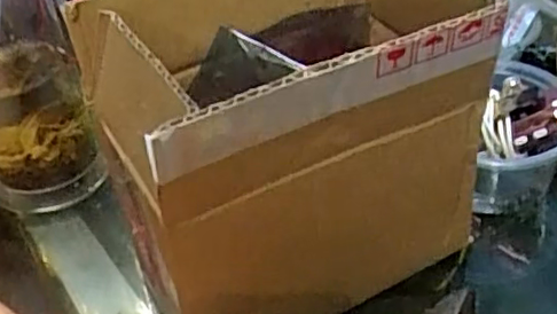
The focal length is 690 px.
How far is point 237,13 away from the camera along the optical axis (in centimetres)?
27.4

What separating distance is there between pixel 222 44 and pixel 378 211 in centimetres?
8.9

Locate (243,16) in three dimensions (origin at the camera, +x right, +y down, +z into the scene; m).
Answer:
(-0.014, -0.057, 0.276)

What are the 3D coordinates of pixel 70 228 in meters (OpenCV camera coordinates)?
(-0.104, 0.036, 0.350)

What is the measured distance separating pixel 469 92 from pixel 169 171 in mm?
111

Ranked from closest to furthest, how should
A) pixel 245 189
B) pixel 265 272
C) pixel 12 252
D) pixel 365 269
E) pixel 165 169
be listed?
pixel 165 169, pixel 245 189, pixel 265 272, pixel 365 269, pixel 12 252

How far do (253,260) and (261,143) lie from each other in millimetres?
51

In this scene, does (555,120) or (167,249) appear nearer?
(167,249)

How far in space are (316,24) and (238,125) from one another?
0.109 meters

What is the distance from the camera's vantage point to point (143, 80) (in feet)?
0.725

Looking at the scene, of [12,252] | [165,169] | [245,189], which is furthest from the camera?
[12,252]

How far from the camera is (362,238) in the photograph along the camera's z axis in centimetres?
26.1

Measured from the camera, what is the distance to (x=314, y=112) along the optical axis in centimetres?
21.2

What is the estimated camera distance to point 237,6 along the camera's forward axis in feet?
0.890

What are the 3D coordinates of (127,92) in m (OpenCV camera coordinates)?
(-0.050, -0.022, 0.231)

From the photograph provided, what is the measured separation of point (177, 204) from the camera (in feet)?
0.677

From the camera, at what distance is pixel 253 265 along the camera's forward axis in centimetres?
24.2

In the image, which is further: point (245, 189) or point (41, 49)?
point (41, 49)

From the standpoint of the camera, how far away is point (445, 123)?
0.248m

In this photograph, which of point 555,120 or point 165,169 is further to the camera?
point 555,120

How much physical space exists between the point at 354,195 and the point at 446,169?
0.143 ft

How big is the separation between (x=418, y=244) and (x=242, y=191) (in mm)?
99

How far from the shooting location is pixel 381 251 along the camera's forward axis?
0.271m
